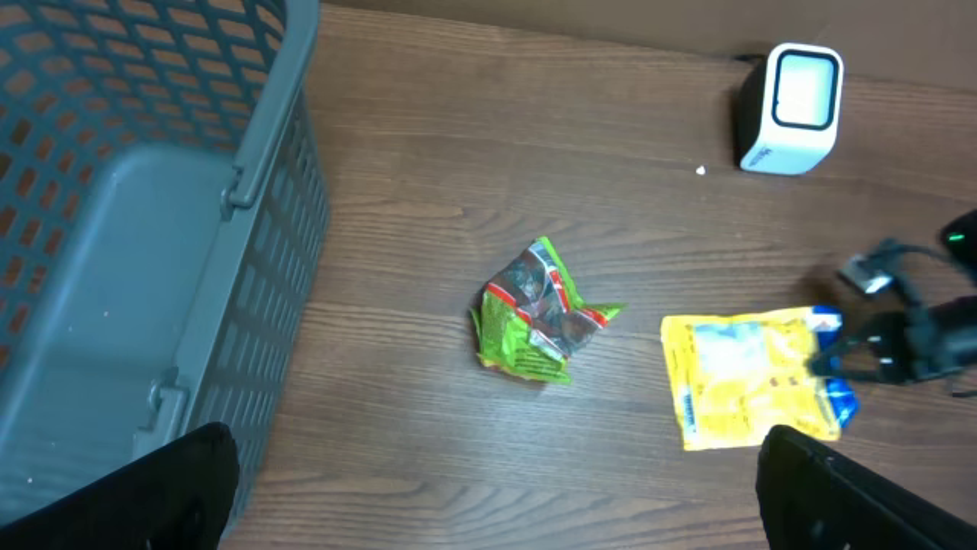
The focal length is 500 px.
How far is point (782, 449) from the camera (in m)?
0.083
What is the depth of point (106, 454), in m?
0.453
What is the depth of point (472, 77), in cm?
60.4
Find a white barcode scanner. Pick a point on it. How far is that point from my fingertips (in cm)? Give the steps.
Where the fingertips would meet: at (487, 452), depth ≈ 9.5 cm
White barcode scanner: at (788, 106), depth ≈ 54.5 cm
Forward = object depth - fingertip depth = 54.5 - 9.5 = 45.0 cm
Right of the fingertips ≈ 33.0 cm
Down from the fingertips ≈ -22.3 cm
Straight-line distance = √(forward² + right² + down²) = √(45.0² + 33.0² + (-22.3)²) = 60.1 cm
